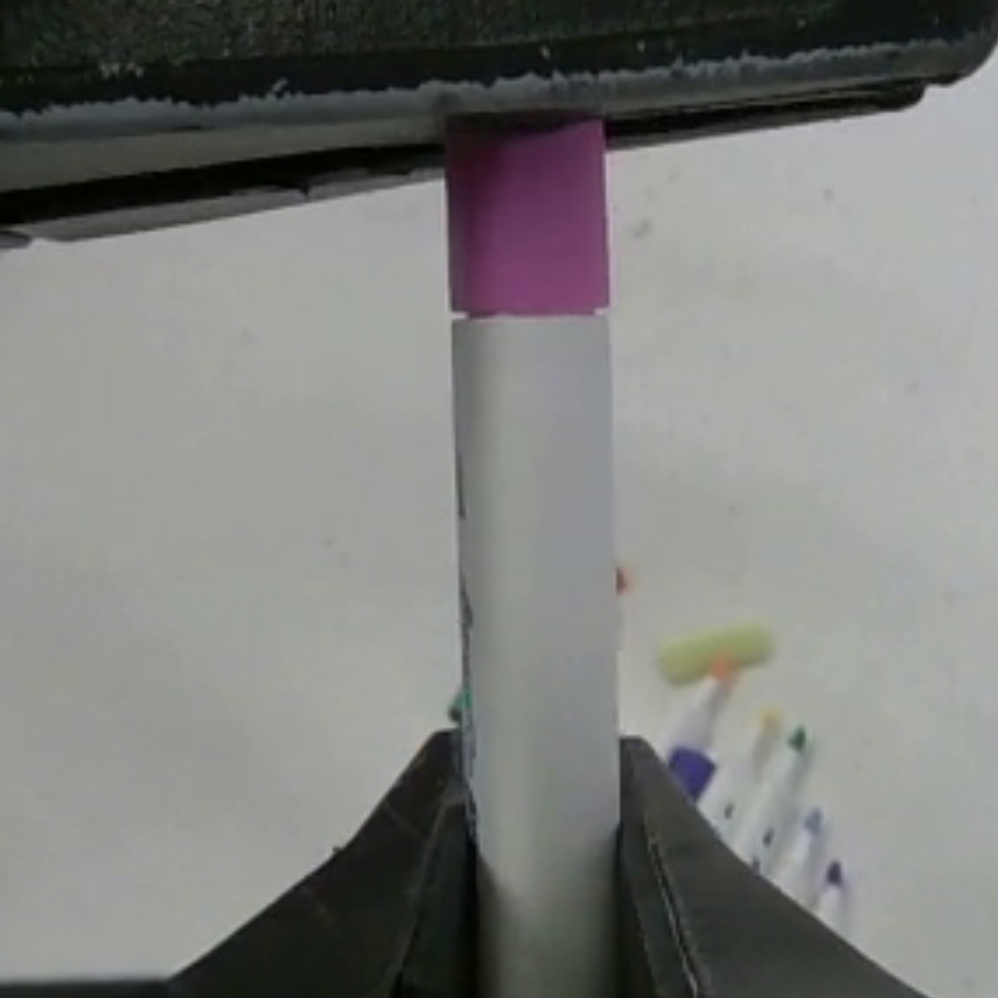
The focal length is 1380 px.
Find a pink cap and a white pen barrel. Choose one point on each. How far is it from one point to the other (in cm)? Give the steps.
Pink cap: at (523, 187), depth ~ 9.8 cm
White pen barrel: at (534, 379), depth ~ 10.4 cm
Difference in the image plane ~ 1.3 cm
Depth difference = 10.4 - 9.8 = 0.6 cm
Straight-line distance = sqrt(difference in the image plane**2 + depth difference**2) = sqrt(1.3**2 + 0.6**2) = 1.4 cm
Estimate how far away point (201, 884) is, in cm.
41.7
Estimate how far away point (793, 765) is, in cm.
37.8
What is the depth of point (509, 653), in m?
0.11
